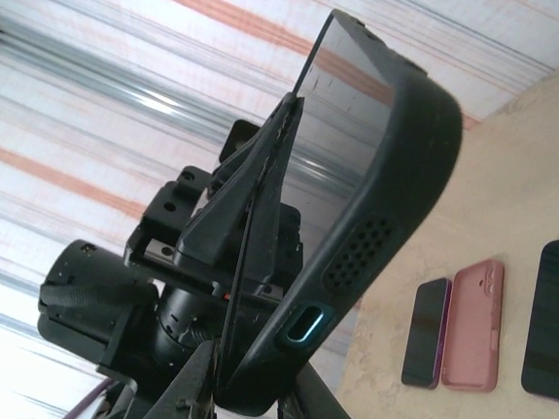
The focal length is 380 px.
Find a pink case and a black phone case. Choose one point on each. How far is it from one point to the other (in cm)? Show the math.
Pink case: at (473, 321), depth ≈ 43.8 cm
Black phone case: at (408, 174), depth ≈ 5.1 cm
Offset in the image plane ≈ 26.6 cm
Depth offset = 43.8 - 5.1 = 38.7 cm
Distance = √(offset in the image plane² + depth offset²) = √(26.6² + 38.7²) = 47.0 cm
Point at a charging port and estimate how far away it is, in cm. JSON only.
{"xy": [311, 316], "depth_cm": 6.5}
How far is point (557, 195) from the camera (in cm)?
40.0
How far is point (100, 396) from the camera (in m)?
0.305
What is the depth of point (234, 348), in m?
0.083
